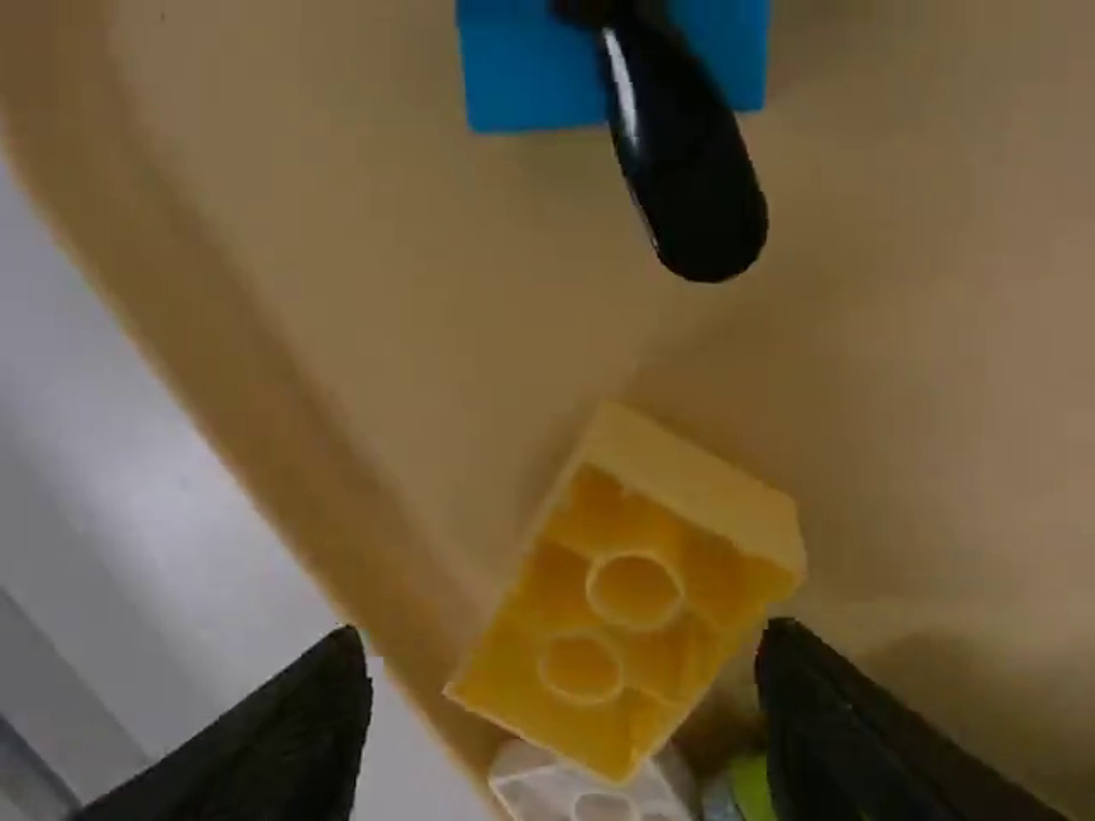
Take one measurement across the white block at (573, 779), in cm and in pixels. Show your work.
Physical span ≈ 3.7 cm
Edge pixels: (490, 779), (692, 779)
Apparent span = 692 - 490 = 202 px
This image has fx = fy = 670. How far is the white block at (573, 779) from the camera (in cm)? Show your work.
Depth = focal length · physical span / apparent span = 670 · 3.7 / 202 = 12.3 cm
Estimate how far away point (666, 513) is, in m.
0.09
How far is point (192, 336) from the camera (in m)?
0.11
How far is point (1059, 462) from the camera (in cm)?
9.7
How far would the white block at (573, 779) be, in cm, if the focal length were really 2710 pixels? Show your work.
Depth = focal length · physical span / apparent span = 2710 · 3.7 / 202 = 49.6 cm
